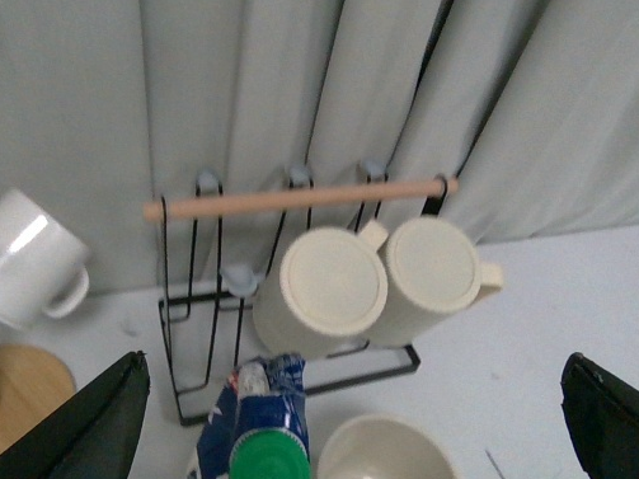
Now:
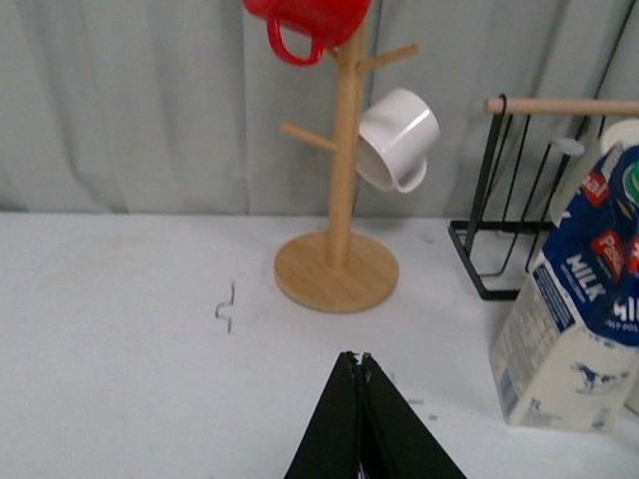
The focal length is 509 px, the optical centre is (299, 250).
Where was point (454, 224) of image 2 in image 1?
[161, 304]
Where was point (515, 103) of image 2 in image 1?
[179, 207]
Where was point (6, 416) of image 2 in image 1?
out of view
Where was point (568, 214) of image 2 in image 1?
[217, 413]
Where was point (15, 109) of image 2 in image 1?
out of view
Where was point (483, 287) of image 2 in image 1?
[180, 412]
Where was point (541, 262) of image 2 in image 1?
[194, 466]
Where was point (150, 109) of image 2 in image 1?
out of view
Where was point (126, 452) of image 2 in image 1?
out of view
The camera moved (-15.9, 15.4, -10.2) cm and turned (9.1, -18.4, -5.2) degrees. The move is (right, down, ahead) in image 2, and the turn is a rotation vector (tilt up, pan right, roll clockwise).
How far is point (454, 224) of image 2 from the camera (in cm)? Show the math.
In image 1: (161, 304)
Lens distortion: small
With the camera's turn undone = (161, 304) rotated by (-9.1, 18.4, 5.2) degrees = (318, 380)
Parallax in y = 380 - 224 = 156 px
Pixels from centre = 380 - 250 = 130 px
Depth = (focal length * move down - pixels from centre * move ahead) / parallax = (509 * 15.4 - 130 * (-10.2)) / 156 = (7838.6 - (-1326)) / 156 = 9164.6 / 156 = 58.7 cm
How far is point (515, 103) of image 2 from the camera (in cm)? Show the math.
In image 1: (179, 207)
Lens distortion: small
With the camera's turn undone = (179, 207) rotated by (-9.1, 18.4, 5.2) degrees = (346, 286)
Parallax in y = 286 - 103 = 183 px
Pixels from centre = 286 - 250 = 36 px
Depth = (focal length * move down - pixels from centre * move ahead) / parallax = (509 * 15.4 - 36 * (-10.2)) / 183 = (7838.6 - (-367.2)) / 183 = 8205.8 / 183 = 44.8 cm
